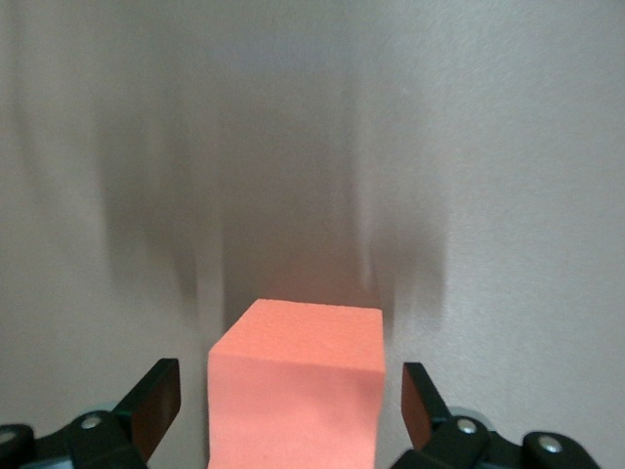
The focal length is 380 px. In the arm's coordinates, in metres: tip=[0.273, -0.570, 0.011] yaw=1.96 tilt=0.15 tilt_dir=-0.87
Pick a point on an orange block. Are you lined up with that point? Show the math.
Orange block: at (296, 370)
Spot straight below the gripper: (291, 381)
Gap right in the picture ≈ 0.011 m
Gap up in the picture ≈ 0.027 m
Picture right, in the arm's axes = (cos(yaw), sin(yaw)) = (cos(1.96), sin(1.96)) = (-0.379, 0.925)
Picture up, in the arm's axes = (-sin(yaw), cos(yaw)) = (-0.925, -0.379)
Move = gap right * picture right + gap up * picture up = 0.011 * (-0.379, 0.925) + 0.027 * (-0.925, -0.379) = (-0.029, 0.000) m
New position = tip + move = (0.273, -0.570) + (-0.029, 0.000) = (0.244, -0.570) m
Length of the move = sqrt((-0.029)^2 + 0.000^2) = 0.029 m
Lined up (within 0.02 m)? 0.029 >= 0.02, so no
